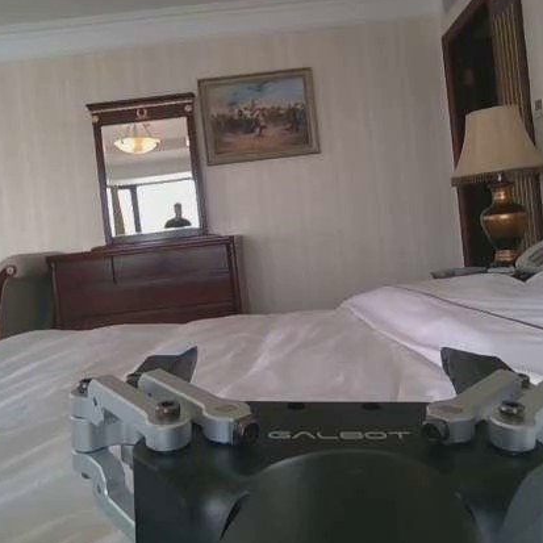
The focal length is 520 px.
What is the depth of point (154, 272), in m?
3.135
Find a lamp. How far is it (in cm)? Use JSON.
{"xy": [500, 149], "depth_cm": 224.5}
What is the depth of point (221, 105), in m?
3.592
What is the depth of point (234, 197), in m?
3.615
